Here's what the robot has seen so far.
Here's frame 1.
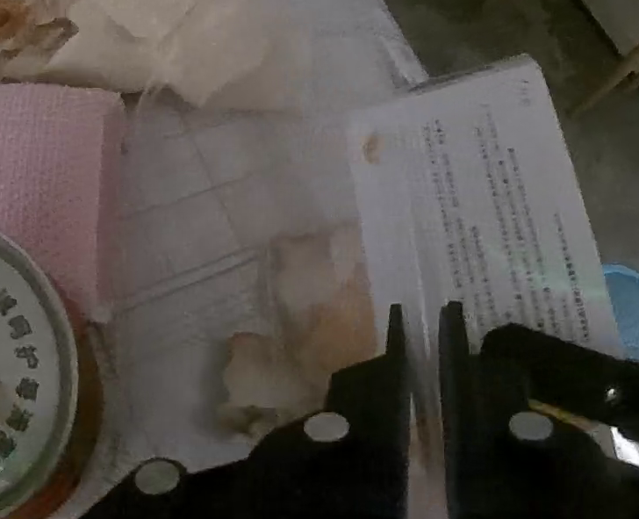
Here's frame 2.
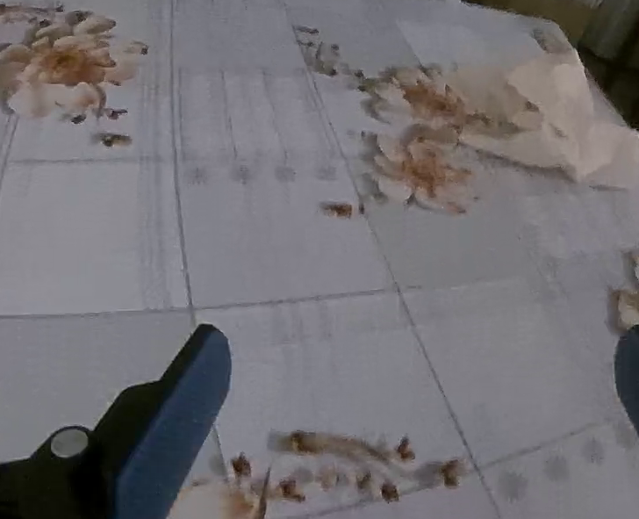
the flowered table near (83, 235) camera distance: 25 cm.
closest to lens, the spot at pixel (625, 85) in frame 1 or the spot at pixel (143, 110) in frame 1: The spot at pixel (143, 110) in frame 1.
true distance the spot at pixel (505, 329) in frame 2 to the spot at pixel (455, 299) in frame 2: 3 cm.
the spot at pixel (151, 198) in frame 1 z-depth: 21 cm.
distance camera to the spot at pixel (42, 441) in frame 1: 8 cm.
